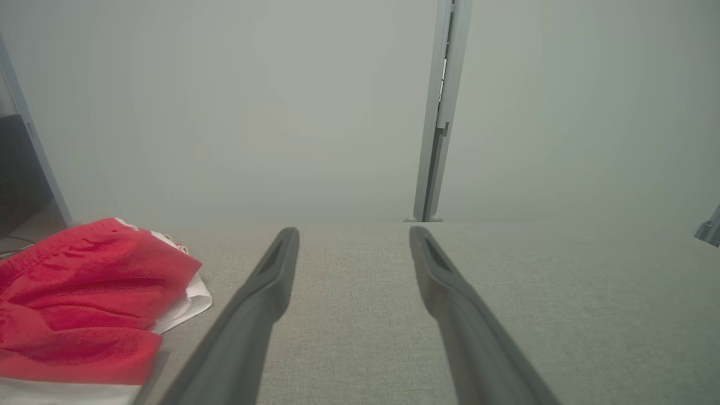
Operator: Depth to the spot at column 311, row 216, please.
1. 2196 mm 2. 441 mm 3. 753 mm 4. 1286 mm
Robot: 3
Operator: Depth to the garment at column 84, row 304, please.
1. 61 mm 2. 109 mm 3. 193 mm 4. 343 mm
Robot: 3
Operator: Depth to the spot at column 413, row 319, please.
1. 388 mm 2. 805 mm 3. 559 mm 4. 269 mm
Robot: 4
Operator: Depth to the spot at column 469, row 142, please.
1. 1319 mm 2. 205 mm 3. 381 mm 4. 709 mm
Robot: 4
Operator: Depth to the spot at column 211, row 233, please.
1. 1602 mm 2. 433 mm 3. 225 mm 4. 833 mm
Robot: 2
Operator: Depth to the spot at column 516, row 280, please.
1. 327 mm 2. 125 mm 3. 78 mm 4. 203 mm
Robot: 1
